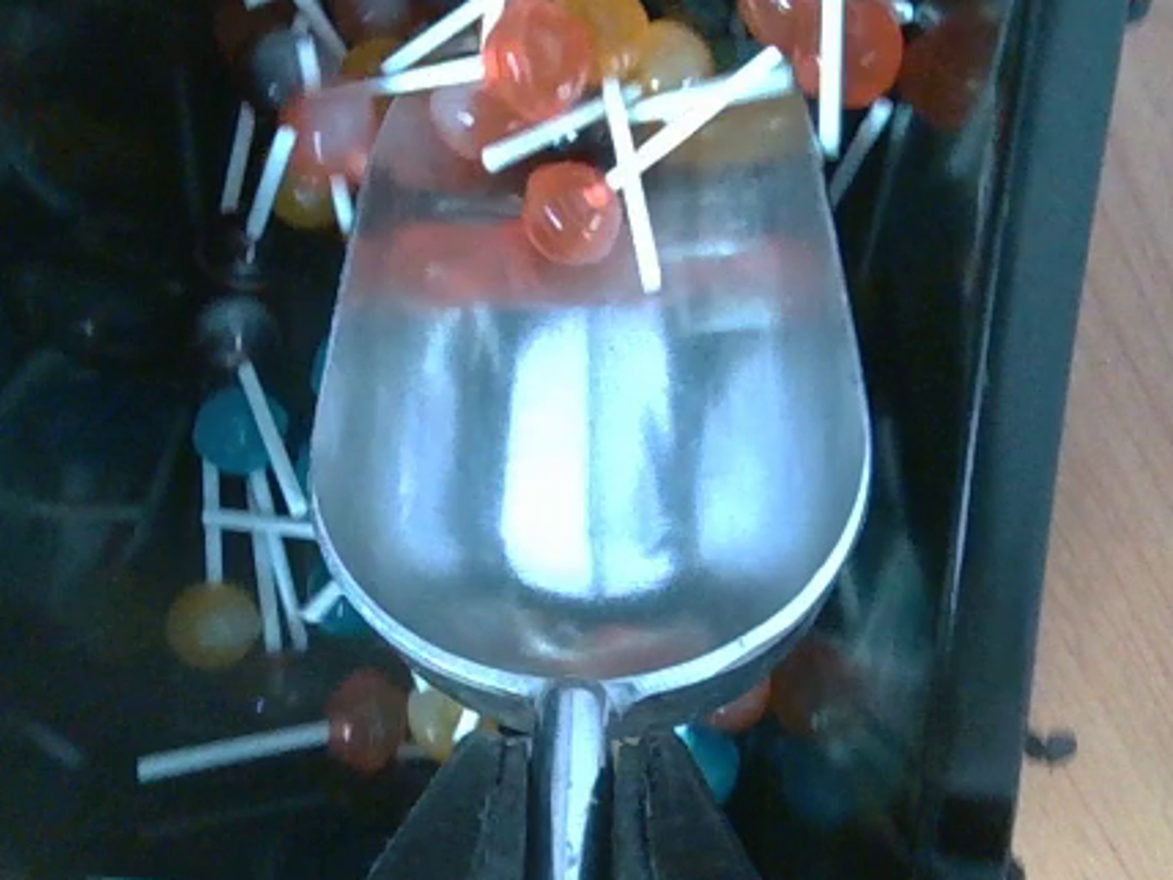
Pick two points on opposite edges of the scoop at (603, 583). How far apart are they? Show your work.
Real size ≈ 5.0 cm
Edges: (341, 586), (829, 582)
Size in the image = √((829 − 341)² + (586 − 582)²) = 488 px
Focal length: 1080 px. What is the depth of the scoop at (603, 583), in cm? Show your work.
Depth = focal length × real size ÷ size in the image = 1080 × 5.0 ÷ 488 = 11.1 cm
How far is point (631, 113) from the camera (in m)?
0.141
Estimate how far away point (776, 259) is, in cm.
13.0
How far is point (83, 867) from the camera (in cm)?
13.5
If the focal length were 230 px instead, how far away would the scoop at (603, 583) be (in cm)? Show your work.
Depth = focal length × real size ÷ size in the image = 230 × 5.0 ÷ 488 = 2.4 cm
